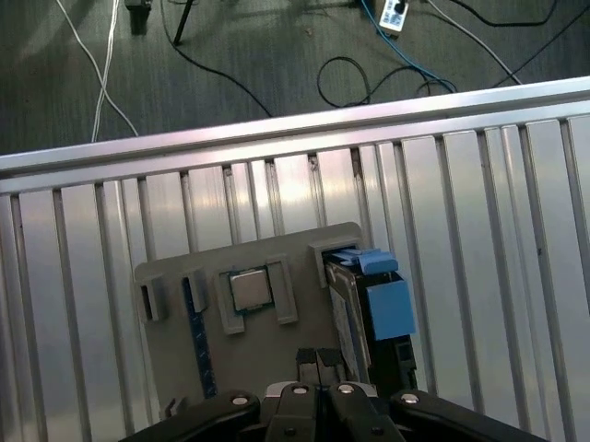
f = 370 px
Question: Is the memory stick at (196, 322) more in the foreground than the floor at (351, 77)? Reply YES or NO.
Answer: YES

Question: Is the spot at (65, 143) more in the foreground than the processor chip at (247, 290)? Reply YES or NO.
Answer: NO

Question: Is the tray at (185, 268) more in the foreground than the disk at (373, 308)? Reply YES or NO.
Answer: NO

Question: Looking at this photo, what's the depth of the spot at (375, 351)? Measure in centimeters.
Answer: 17.9 cm

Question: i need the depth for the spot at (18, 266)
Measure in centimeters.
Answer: 33.4 cm

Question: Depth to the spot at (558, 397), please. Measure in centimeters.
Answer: 33.3 cm

